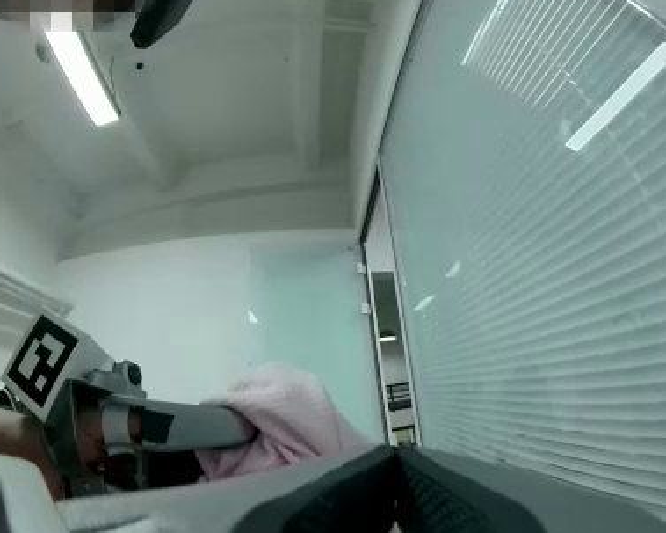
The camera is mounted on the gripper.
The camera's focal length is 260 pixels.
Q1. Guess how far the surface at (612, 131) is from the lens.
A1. 219 mm

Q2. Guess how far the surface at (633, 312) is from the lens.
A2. 190 mm

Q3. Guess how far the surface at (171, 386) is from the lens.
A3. 1896 mm

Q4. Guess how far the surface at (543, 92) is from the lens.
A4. 336 mm

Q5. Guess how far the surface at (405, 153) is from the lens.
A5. 1074 mm

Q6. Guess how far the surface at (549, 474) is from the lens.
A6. 272 mm

